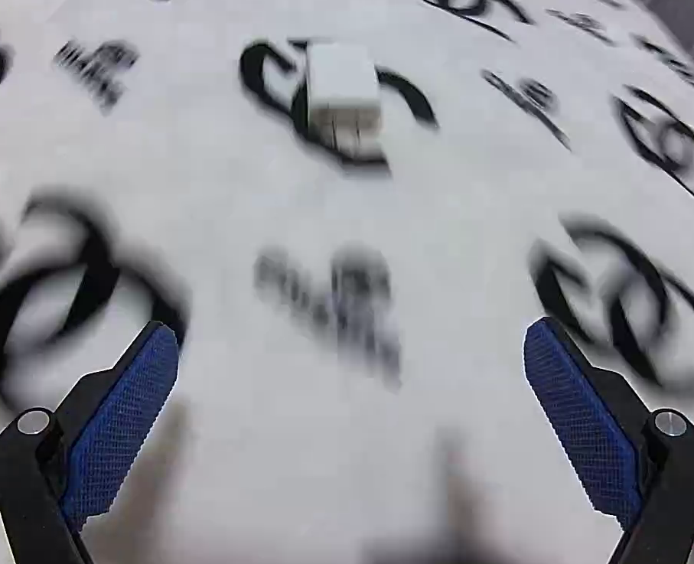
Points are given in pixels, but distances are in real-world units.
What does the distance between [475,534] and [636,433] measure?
96mm

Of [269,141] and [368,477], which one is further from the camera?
[269,141]

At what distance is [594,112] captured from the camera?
0.932 ft

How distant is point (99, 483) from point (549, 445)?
0.16 meters

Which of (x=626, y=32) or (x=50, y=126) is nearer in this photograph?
(x=50, y=126)

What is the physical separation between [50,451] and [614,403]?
10.6 centimetres

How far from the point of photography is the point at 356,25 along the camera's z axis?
0.916 feet

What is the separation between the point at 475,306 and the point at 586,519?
103 millimetres

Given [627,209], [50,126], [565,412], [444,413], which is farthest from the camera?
[627,209]

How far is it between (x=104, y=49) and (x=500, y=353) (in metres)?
0.27

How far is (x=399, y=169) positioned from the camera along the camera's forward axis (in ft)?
0.74

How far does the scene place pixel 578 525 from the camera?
15.0 centimetres

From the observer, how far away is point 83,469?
0.07 meters

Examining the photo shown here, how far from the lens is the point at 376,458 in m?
0.16

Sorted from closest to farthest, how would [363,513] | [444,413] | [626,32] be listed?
[363,513]
[444,413]
[626,32]

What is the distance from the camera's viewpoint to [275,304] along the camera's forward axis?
17.8 cm

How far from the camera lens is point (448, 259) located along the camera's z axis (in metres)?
0.20

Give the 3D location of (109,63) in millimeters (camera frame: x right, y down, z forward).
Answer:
(-136, -118, 221)

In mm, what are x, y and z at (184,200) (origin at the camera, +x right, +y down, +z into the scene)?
(-70, -33, 192)

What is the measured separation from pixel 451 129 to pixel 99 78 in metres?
0.20

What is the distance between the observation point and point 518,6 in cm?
34.4

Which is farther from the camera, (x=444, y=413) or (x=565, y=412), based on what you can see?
(x=444, y=413)

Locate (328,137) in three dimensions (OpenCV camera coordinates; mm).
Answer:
(-9, -72, 228)
